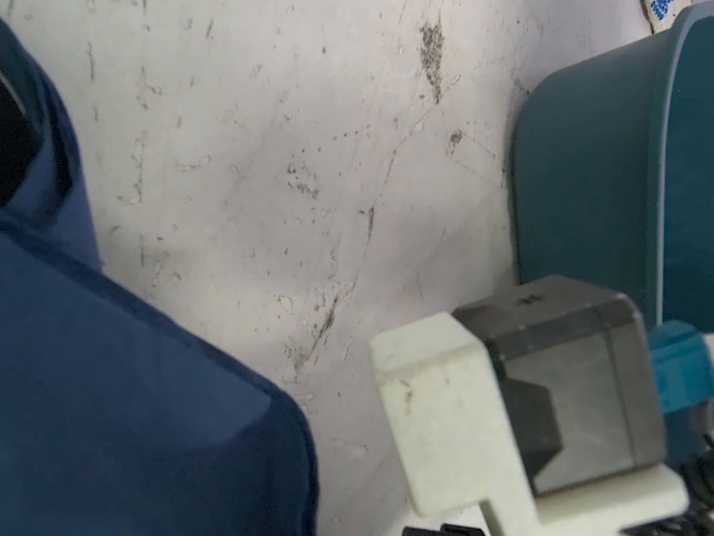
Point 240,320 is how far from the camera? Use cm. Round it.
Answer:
13 cm.
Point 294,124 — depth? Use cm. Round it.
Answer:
15 cm.
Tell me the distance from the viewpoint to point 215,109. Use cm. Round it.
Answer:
13 cm.
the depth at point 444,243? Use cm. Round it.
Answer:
21 cm.
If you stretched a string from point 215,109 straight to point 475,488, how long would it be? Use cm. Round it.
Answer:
11 cm.
